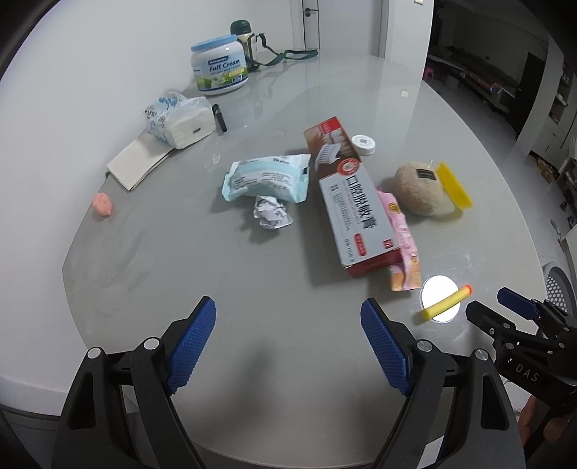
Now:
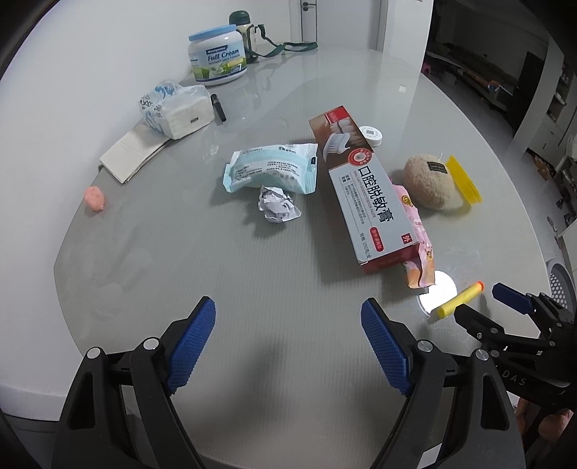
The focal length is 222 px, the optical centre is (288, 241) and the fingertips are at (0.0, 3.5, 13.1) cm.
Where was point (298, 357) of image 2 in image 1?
[292, 357]
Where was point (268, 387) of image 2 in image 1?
[265, 387]
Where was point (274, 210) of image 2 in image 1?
[267, 218]
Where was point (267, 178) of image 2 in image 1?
[262, 187]
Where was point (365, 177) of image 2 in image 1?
[352, 186]
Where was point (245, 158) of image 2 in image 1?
[242, 169]
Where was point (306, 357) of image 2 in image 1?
[299, 356]
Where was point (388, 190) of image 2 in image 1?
[373, 198]
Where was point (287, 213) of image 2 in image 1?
[280, 220]
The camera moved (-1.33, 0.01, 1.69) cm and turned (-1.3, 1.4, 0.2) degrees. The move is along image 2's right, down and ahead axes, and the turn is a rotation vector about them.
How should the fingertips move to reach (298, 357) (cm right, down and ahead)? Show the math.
In image 1: (292, 357)
Lens distortion: too large to triangulate
Depth: about 16.5 cm
Right of the camera: about 0.8 cm
Down from the camera: about 9.6 cm
Offset = (right, down, depth) - fingertips = (0.8, 9.6, 16.5) - (0.0, 3.5, 13.1) = (0.8, 6.1, 3.4) cm
Between the fingers? no
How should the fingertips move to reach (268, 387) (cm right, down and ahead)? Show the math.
In image 1: (265, 387)
Lens distortion: too large to triangulate
Depth: about 15.3 cm
Right of the camera: about -1.7 cm
Down from the camera: about 12.0 cm
Offset = (right, down, depth) - fingertips = (-1.7, 12.0, 15.3) - (0.0, 3.5, 13.1) = (-1.7, 8.5, 2.2) cm
Between the fingers? no
